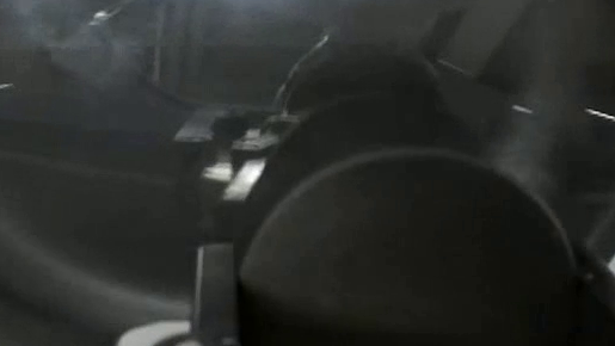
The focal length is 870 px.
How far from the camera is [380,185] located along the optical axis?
0.150 m

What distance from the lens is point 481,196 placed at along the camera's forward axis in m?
0.152

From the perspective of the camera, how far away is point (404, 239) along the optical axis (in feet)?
0.496

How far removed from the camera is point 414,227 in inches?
5.95

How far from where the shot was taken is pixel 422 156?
0.494 feet

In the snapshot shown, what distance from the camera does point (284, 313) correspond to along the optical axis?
0.494ft
